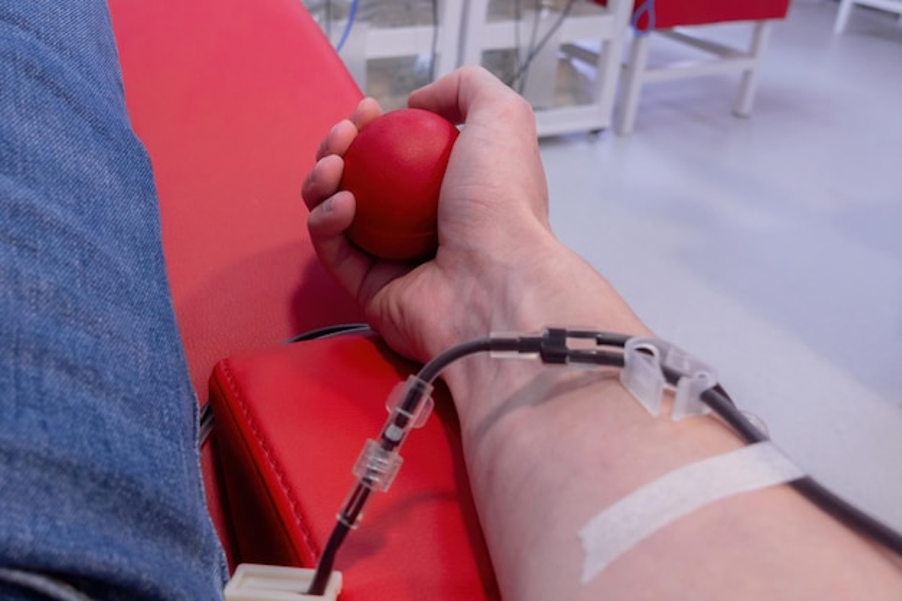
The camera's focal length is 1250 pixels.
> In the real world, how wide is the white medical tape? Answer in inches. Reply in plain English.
The span of the white medical tape from edge to edge is 0.5 inches.
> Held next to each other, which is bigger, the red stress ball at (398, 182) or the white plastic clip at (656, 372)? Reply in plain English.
The bigger of the two, the red stress ball at (398, 182) or the white plastic clip at (656, 372), is the red stress ball.
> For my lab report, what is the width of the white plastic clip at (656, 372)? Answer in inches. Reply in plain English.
The breadth of the white plastic clip at (656, 372) is about 0.9 inches.
